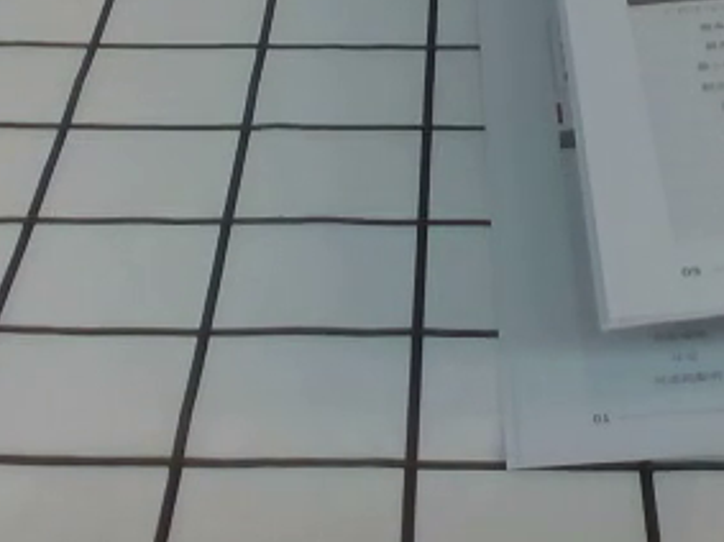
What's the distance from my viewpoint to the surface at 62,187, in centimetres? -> around 40.8 cm
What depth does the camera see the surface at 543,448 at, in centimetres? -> around 32.8 cm
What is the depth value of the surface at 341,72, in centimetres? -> around 44.3 cm
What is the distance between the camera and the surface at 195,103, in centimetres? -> around 43.4 cm
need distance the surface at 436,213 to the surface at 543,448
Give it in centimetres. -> around 8.6 cm
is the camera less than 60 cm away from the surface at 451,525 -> yes
